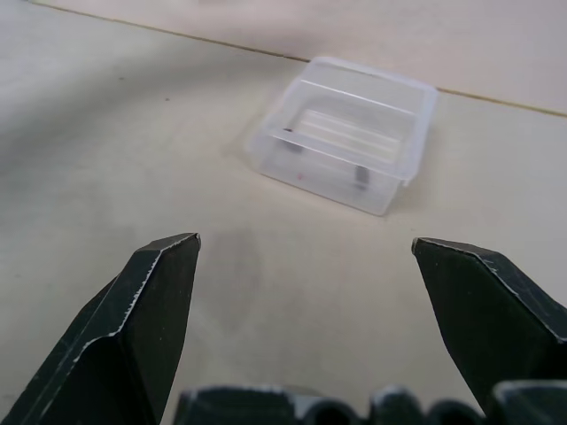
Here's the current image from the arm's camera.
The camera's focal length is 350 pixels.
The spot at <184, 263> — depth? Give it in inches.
3.5
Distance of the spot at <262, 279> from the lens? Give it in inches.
7.6
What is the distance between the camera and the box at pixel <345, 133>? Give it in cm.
27.2
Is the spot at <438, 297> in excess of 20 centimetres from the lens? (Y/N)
N
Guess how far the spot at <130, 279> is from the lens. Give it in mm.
67
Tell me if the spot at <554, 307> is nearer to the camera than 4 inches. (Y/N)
Y
